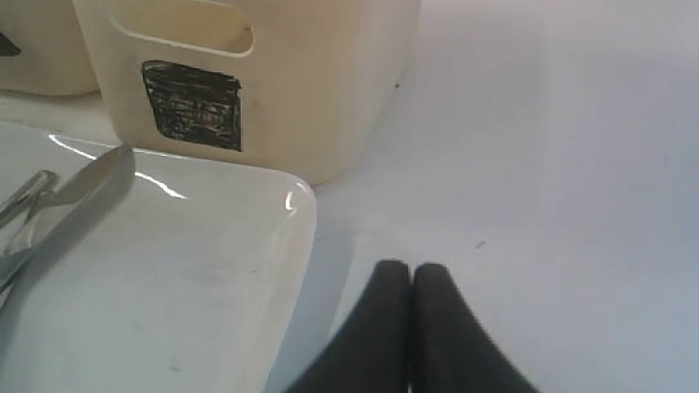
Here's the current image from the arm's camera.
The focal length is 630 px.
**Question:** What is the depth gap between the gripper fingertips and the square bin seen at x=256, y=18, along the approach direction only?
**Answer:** 20.0 cm.

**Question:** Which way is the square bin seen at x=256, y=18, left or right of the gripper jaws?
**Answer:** Left.

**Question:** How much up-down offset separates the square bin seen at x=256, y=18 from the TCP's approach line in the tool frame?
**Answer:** 1.7 cm up.

